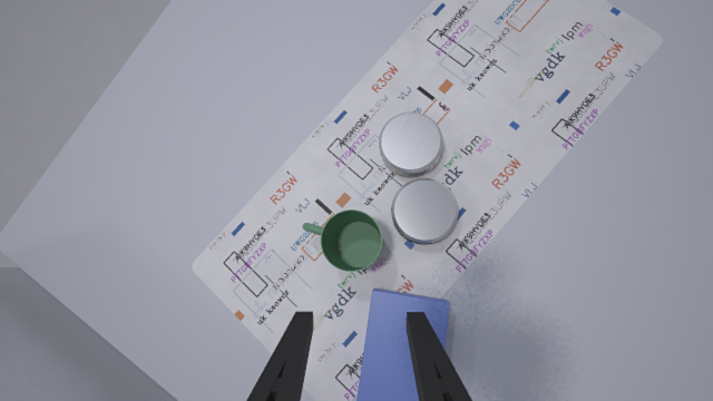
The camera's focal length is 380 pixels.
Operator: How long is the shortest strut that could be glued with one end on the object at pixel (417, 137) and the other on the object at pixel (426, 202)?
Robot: 0.008m
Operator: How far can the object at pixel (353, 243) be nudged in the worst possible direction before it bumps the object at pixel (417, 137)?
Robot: 0.076m
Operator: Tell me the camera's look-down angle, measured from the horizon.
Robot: 78 deg
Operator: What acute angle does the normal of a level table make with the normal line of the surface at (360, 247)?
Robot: 0 deg
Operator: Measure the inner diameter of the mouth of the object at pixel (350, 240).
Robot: 0.069m
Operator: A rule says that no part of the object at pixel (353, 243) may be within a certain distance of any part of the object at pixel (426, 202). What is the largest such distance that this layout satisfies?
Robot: 0.021m
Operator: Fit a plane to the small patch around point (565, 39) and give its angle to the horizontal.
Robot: 0 deg
